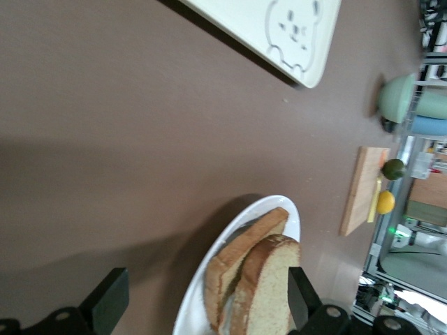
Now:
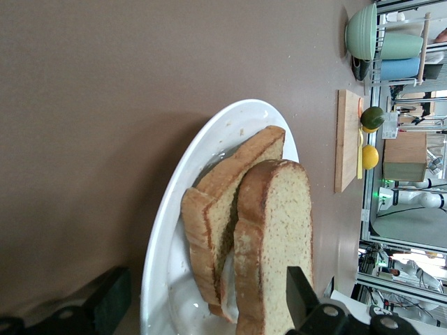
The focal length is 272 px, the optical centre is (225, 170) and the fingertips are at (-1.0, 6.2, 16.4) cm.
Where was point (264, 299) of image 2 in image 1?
[247, 334]
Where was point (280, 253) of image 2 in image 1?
[265, 304]
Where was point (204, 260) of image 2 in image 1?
[213, 299]
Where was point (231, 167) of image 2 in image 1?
[243, 243]
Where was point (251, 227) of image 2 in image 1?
[247, 287]
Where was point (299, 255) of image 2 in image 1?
[280, 304]
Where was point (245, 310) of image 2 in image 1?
out of view
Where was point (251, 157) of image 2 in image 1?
[259, 236]
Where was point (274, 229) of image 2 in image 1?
[263, 289]
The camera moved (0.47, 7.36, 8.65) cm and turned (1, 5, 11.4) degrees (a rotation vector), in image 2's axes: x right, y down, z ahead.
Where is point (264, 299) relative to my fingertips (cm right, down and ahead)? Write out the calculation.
In image 1: (247, 334)
Lens distortion: small
With the camera's turn undone = (247, 334) rotated by (-1, -5, -11.4) degrees = (256, 334)
Disparity in y = 334 - 299 = 35 px
Pixels from centre = 334 - 170 = 164 px
Depth = (focal length × move down - pixels from centre × move ahead) / disparity = (272 × 7.36 - 164 × 8.65) / 35 = (2001.92 - 1418.6) / 35 = 583.32 / 35 = 16.7 cm
Right of the camera = (x - centre x) × depth / focal length = (264 - 225) × 16.7 / 272 = 2.4 cm
Down from the camera = (y - centre y) × depth / focal length = (299 - 170) × 16.7 / 272 = 7.9 cm
Offset = (right, down, depth) - fingertips = (2.4, 7.9, 16.7) - (-1.0, 6.2, 16.4) = (3.4, 1.7, 0.3) cm
Between the fingers? maybe
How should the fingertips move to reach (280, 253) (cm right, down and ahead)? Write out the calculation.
In image 1: (265, 304)
Lens distortion: small
With the camera's turn undone = (265, 304) rotated by (-1, -5, -11.4) degrees = (267, 300)
Disparity in y = 300 - 253 = 47 px
Pixels from centre = 300 - 170 = 130 px
Depth = (focal length × move down - pixels from centre × move ahead) / disparity = (272 × 7.36 - 130 × 8.65) / 47 = (2001.92 - 1124.5) / 47 = 877.42 / 47 = 18.7 cm
Right of the camera = (x - centre x) × depth / focal length = (280 - 225) × 18.7 / 272 = 3.8 cm
Down from the camera = (y - centre y) × depth / focal length = (253 - 170) × 18.7 / 272 = 5.7 cm
Offset = (right, down, depth) - fingertips = (3.8, 5.7, 18.7) - (-1.0, 6.2, 16.4) = (4.8, -0.5, 2.3) cm
Between the fingers? no
